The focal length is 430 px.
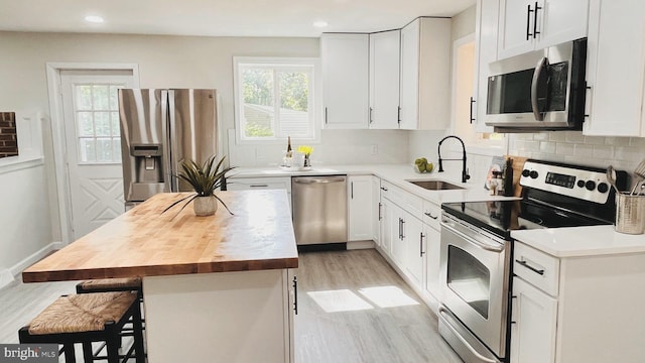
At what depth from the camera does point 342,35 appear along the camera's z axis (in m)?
4.77

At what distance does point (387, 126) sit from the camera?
478 centimetres

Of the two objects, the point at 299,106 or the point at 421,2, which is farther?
the point at 299,106

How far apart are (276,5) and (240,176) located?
5.72 feet

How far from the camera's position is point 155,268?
5.24 feet

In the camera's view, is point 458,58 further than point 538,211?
Yes

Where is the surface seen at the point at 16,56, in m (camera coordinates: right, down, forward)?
(-3.33, -1.35, 4.72)

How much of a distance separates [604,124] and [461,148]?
2.05m

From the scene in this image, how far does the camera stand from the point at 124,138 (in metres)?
4.26

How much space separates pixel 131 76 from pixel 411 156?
339 centimetres

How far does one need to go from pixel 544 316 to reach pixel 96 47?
500cm

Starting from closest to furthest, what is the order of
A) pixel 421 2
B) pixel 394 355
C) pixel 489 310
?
1. pixel 489 310
2. pixel 394 355
3. pixel 421 2

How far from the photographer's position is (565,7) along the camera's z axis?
217cm

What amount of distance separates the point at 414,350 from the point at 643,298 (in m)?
1.30

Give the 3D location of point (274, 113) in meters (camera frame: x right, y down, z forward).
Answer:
(-0.58, -0.82, 5.22)

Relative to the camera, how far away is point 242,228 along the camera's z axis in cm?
216

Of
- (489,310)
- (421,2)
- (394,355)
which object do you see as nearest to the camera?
(489,310)

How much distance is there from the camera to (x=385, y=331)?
2.96 m

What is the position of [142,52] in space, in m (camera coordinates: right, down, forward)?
(-2.02, -1.44, 4.88)

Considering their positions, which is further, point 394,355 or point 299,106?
point 299,106

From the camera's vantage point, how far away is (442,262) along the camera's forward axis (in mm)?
2801

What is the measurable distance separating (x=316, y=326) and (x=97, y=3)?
3.10 metres

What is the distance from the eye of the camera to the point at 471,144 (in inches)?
153
